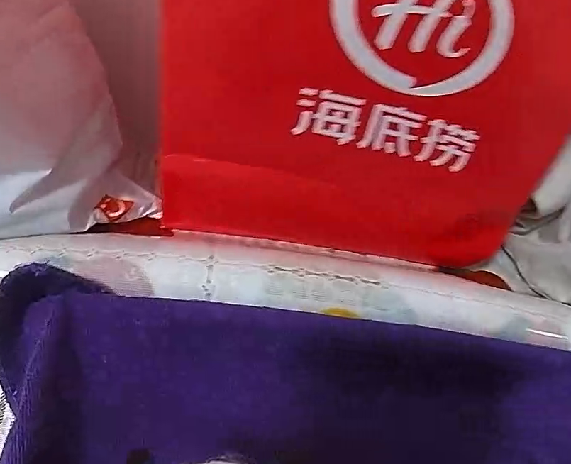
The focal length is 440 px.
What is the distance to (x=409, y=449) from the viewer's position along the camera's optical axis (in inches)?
7.11

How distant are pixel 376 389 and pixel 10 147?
0.202m

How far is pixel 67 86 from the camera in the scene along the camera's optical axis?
0.614 feet

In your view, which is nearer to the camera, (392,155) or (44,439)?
(44,439)

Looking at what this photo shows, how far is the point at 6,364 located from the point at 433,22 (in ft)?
0.774

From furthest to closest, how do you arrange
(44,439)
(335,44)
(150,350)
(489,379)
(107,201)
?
(107,201)
(489,379)
(335,44)
(150,350)
(44,439)

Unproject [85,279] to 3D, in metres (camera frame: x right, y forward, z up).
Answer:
(-0.081, 0.164, -0.017)

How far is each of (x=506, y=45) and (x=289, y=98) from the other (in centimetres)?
11.3

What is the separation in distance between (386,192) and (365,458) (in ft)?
0.459

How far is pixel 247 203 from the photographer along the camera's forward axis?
24.5cm

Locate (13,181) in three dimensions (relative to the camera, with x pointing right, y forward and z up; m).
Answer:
(-0.126, 0.179, 0.031)

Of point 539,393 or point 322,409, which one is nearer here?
point 322,409

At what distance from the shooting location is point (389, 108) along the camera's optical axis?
0.208 meters

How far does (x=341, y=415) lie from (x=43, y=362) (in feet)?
0.425

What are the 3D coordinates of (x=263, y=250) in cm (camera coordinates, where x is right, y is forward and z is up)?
(-1.1, 21.4, -0.9)

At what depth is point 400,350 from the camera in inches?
7.59

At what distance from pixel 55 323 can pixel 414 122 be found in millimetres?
191

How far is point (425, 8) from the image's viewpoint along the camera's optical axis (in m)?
0.173

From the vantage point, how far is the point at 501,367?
20.7 centimetres

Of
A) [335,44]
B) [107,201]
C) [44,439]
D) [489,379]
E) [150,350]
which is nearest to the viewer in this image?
[44,439]

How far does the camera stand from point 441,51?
7.31 inches

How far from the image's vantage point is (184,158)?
0.227 metres

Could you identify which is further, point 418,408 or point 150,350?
point 418,408
